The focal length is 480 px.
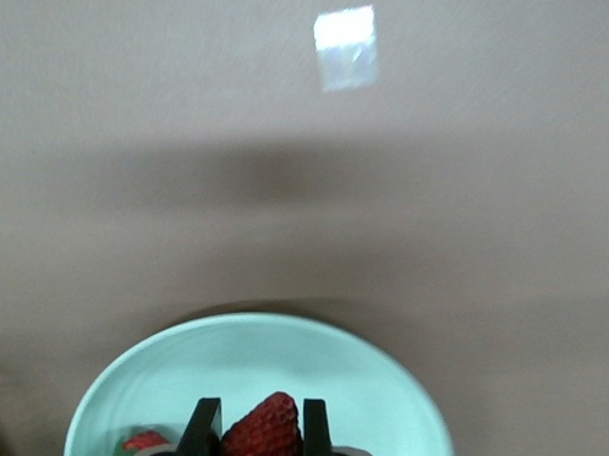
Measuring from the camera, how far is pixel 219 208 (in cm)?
22.4

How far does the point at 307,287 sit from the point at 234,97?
9.7 centimetres

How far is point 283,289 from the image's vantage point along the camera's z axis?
23.5cm

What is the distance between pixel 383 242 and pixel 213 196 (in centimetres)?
8.4

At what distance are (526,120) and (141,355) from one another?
0.21 meters

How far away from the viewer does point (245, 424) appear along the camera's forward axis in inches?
5.86

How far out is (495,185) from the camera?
0.22 metres

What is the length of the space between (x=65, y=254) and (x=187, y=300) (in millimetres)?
64

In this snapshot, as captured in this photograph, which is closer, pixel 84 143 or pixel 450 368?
pixel 84 143

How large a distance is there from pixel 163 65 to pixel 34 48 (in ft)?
0.19

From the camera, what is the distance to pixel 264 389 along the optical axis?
24.2 centimetres

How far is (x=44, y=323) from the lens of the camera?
23.8cm

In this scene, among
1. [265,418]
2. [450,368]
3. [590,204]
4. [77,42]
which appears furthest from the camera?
[450,368]

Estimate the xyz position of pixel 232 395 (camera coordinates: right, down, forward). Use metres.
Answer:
(-0.037, 0.088, 0.243)

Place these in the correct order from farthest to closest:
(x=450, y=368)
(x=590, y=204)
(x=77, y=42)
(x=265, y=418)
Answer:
1. (x=450, y=368)
2. (x=590, y=204)
3. (x=77, y=42)
4. (x=265, y=418)

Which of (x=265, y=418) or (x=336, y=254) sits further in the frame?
(x=336, y=254)

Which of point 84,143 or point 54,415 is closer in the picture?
point 84,143

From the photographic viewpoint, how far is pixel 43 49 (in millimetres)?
206

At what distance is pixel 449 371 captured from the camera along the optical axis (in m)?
0.25

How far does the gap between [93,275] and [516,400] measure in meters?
0.23

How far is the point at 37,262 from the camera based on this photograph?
0.23m

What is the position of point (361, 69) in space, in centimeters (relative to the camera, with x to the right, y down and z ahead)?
(2.5, -6.9, 21.0)

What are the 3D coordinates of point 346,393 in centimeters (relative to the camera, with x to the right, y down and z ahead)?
(2.2, 8.6, 24.3)
